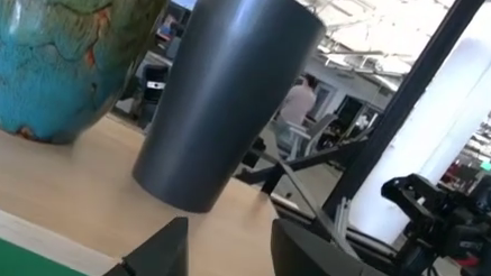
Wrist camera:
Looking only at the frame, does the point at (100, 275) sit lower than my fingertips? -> yes
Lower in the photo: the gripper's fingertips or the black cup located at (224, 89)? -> the gripper's fingertips
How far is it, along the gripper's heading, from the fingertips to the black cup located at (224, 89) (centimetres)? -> 11.1
